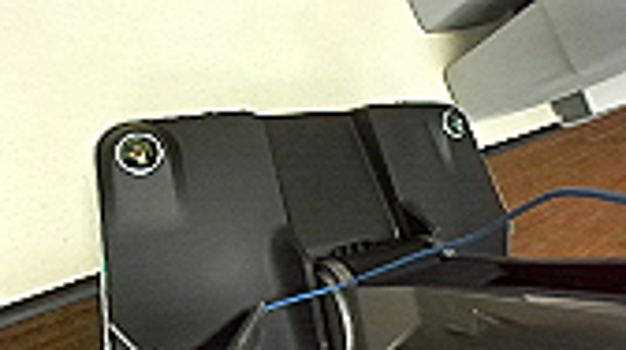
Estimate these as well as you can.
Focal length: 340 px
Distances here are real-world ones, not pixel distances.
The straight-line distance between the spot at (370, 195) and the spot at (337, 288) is 23 centimeters.
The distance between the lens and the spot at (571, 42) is 70 centimeters.
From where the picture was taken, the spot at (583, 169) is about 136 centimeters away.
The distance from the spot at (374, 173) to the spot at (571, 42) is 53 centimeters.
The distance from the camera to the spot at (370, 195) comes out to 56 centimeters.
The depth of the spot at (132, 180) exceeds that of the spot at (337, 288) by 6 centimeters.
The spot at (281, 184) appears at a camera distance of 51 centimeters.
